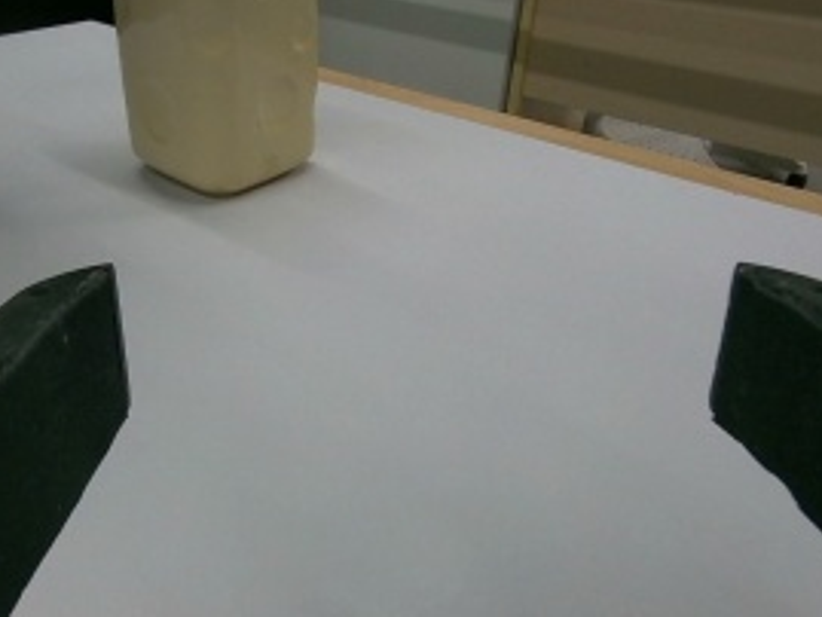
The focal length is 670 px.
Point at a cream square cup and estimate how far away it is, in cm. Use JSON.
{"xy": [218, 4], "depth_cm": 28.9}
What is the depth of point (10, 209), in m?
0.320
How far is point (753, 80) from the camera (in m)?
1.263
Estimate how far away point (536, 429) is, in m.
0.209
